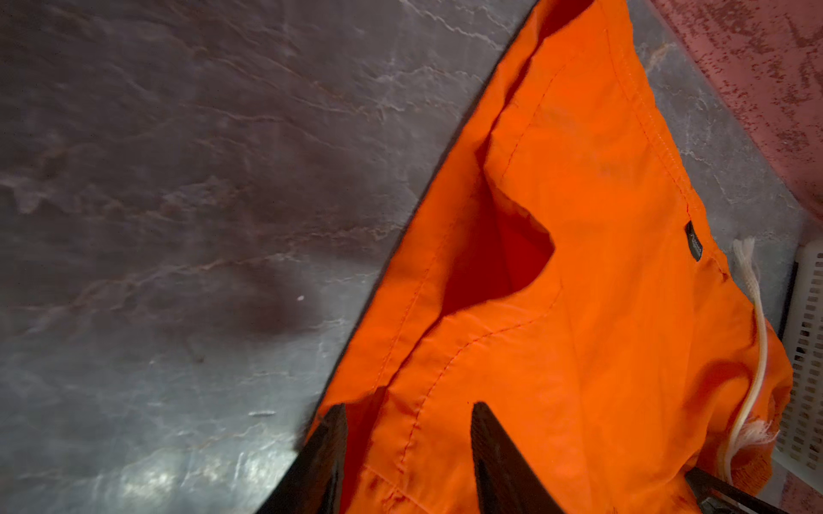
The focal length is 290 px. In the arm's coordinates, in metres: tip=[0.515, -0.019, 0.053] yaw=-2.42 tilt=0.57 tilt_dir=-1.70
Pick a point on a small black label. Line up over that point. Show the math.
Small black label: at (695, 247)
Going straight down, the gripper lands at: (368, 369)
Offset right in the image ~ 0.283 m
Offset up in the image ~ 0.043 m
Image right, in the arm's axes = (cos(yaw), sin(yaw)) = (cos(-2.42), sin(-2.42)) = (-0.751, -0.661)
Image up, in the arm's axes = (-sin(yaw), cos(yaw)) = (0.661, -0.751)
Move = offset right * image right + offset up * image up = 0.283 * (-0.751, -0.661) + 0.043 * (0.661, -0.751) = (-0.184, -0.219) m
Target = tip + move = (0.515, -0.019) + (-0.184, -0.219) = (0.331, -0.238) m
Length of the move = sqrt((-0.184)**2 + (-0.219)**2) = 0.286 m
Lined up to begin with (within 0.02 m)? 0.286 >= 0.02, so no
